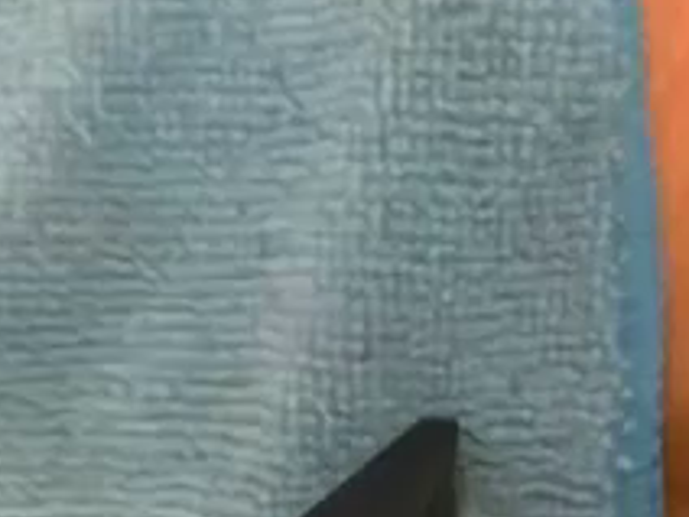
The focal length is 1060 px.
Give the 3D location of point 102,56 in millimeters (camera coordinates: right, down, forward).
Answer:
(-27, -23, 124)

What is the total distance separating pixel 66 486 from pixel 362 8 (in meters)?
0.063

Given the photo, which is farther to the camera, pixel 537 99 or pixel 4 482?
pixel 4 482

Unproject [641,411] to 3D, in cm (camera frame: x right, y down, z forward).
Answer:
(3.0, 1.5, 10.1)

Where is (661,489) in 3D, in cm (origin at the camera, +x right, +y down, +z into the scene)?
(3.2, 2.3, 10.1)

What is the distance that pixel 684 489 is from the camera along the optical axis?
0.102m

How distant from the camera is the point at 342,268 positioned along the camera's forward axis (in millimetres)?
112

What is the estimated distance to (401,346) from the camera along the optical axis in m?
0.109

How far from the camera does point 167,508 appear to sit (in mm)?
118

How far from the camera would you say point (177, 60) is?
122mm

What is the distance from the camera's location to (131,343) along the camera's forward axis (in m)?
0.121

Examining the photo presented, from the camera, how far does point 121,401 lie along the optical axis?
0.121 m

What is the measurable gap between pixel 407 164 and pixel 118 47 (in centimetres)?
3.7

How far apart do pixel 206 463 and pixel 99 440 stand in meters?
0.014

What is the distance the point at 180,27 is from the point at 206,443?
0.046 meters

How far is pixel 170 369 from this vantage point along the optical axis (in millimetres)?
119

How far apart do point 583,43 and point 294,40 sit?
0.105ft

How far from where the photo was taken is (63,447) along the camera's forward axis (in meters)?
0.123
